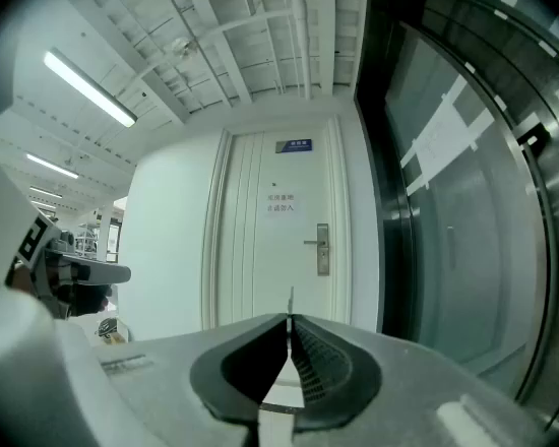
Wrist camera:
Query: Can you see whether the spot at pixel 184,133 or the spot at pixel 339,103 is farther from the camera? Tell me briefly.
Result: Looks like the spot at pixel 184,133.
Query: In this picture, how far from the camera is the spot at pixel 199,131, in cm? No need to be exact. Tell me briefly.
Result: Close to 146 cm.
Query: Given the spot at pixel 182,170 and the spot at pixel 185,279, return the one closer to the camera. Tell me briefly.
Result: Going with the spot at pixel 185,279.
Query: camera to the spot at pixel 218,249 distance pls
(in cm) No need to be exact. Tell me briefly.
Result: Its depth is about 108 cm.
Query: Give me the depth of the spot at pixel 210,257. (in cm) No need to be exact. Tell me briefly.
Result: I'd say 105 cm.
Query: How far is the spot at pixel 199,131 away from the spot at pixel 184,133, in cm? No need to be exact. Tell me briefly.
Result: I get 28 cm.
